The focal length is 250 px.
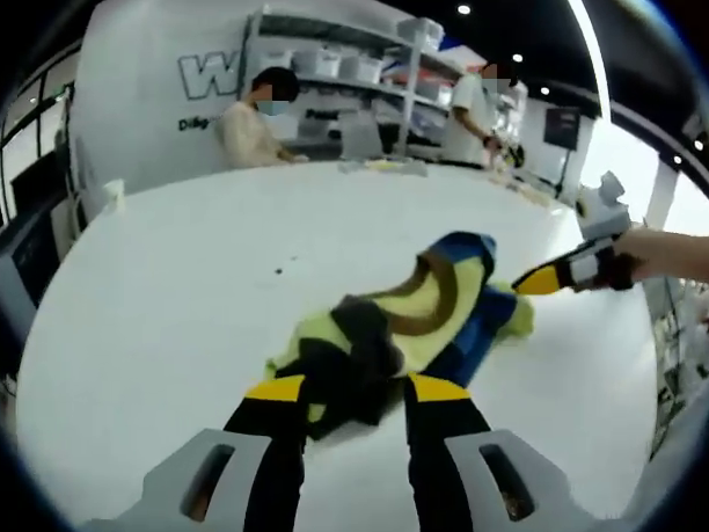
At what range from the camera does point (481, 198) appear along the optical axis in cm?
75.6

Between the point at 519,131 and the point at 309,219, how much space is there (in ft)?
17.098

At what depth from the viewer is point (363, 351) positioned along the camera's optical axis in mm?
143

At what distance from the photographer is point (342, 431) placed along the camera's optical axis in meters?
0.159

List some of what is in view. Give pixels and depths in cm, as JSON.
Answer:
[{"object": "person", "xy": [256, 124], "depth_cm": 99.2}, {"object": "crumpled garment", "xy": [438, 304], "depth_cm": 22.6}, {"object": "white table", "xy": [189, 281], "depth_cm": 27.0}]

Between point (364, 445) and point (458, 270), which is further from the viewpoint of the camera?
point (458, 270)

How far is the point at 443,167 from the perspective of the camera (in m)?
1.147

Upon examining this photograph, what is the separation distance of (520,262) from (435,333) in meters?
0.348

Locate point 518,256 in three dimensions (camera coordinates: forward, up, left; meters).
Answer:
(0.436, 0.021, -0.344)

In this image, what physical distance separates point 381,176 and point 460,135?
3.053 ft

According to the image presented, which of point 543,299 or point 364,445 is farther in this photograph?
point 543,299

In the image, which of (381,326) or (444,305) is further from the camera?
(444,305)

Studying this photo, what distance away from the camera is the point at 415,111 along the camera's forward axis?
2.740 meters

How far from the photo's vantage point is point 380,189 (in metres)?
0.647

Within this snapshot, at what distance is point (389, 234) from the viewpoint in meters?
0.428

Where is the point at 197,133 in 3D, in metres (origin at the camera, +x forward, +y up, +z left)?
(1.716, 1.237, 1.466)

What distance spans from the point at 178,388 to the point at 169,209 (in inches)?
17.99

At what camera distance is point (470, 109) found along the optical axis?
114.4 centimetres
